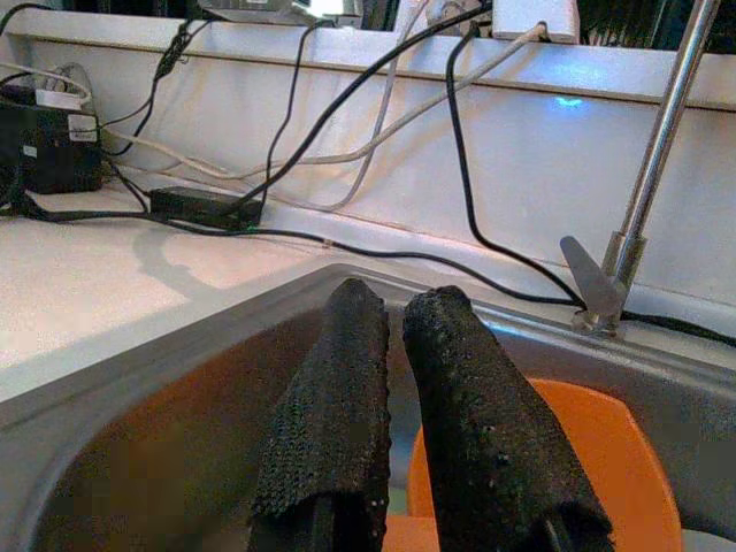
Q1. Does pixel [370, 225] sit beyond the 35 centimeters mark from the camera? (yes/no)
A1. yes

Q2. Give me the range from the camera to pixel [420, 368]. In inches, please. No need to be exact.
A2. 3 inches

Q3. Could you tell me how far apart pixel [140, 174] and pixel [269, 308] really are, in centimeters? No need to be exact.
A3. 40 centimeters

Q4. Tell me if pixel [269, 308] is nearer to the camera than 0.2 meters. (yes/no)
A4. no

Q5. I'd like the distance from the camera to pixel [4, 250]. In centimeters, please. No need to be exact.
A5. 40 centimeters

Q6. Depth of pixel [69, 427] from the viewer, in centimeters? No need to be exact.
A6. 21 centimeters

